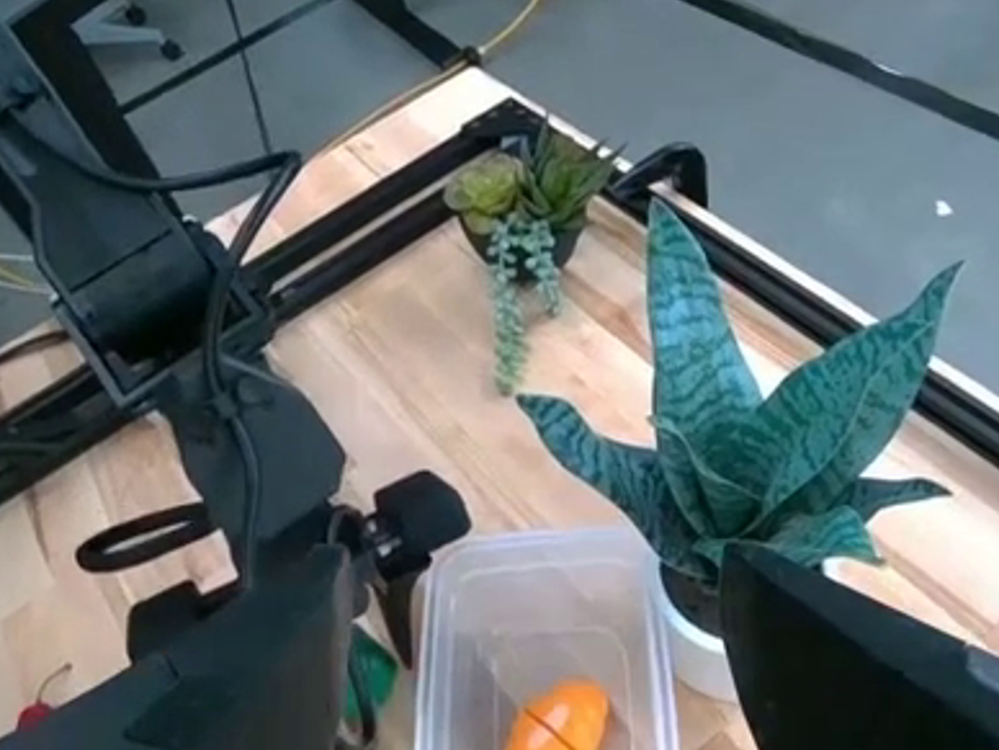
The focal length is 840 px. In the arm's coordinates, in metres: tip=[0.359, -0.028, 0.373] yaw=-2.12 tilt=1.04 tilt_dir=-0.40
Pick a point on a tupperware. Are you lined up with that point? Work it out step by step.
Tupperware: pixel (451, 740)
Spot straight below the gripper: below the picture
Offset right in the picture: about -0.105 m
Offset up in the picture: about 0.092 m
Picture right, in the arm's axes = (cos(yaw), sin(yaw)) = (cos(-2.12), sin(-2.12)) = (-0.522, -0.853)
Picture up, in the arm's axes = (-sin(yaw), cos(yaw)) = (0.853, -0.522)
Move = offset right * picture right + offset up * picture up = -0.105 * (-0.522, -0.853) + 0.092 * (0.853, -0.522) = (0.133, 0.042) m
Goal = tip + move = (0.359, -0.028) + (0.133, 0.042) = (0.492, 0.014) m
Distance to move = sqrt(0.133^2 + 0.042^2) = 0.139 m
Lined up (within 0.02 m)? 0.139 >= 0.02, so no
